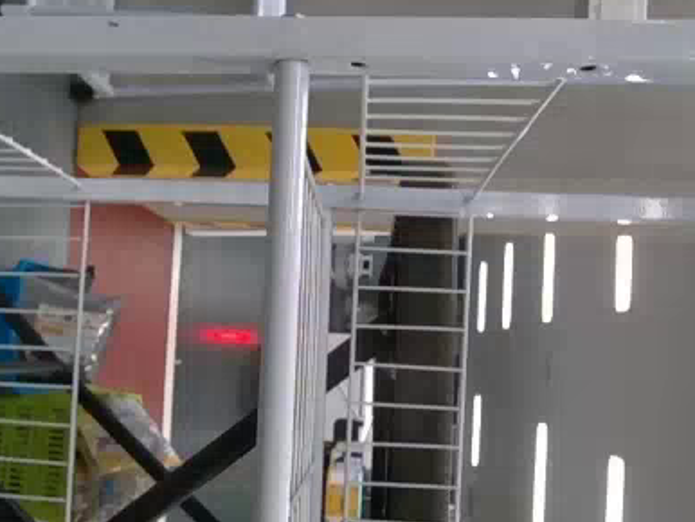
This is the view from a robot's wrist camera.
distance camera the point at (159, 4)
1.576 m

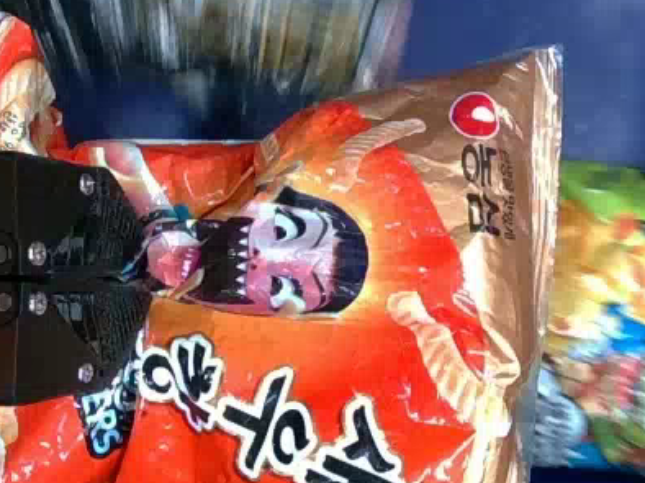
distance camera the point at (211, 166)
0.195 m

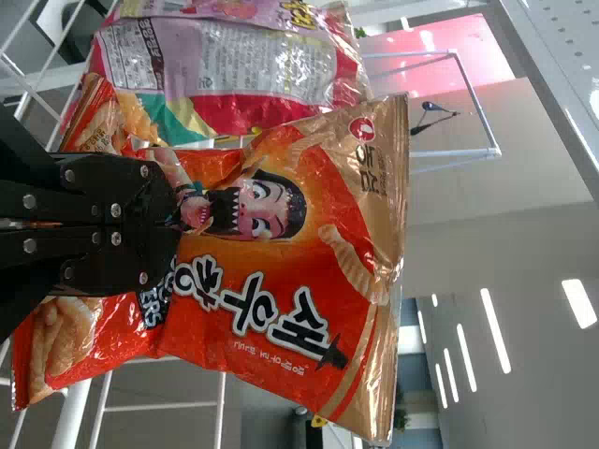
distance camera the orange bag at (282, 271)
0.165 m

